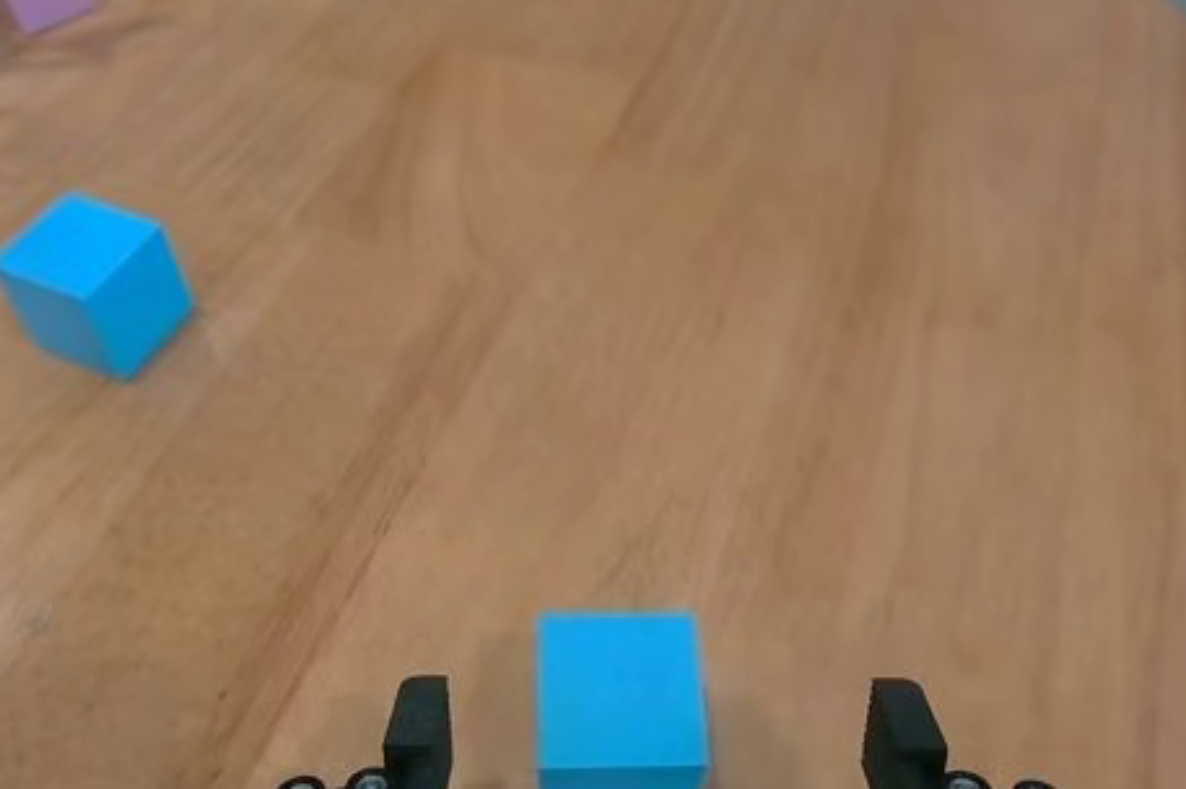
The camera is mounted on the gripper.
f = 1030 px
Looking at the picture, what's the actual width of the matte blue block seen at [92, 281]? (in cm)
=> 4.2 cm
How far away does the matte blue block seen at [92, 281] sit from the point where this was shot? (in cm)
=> 24.7 cm
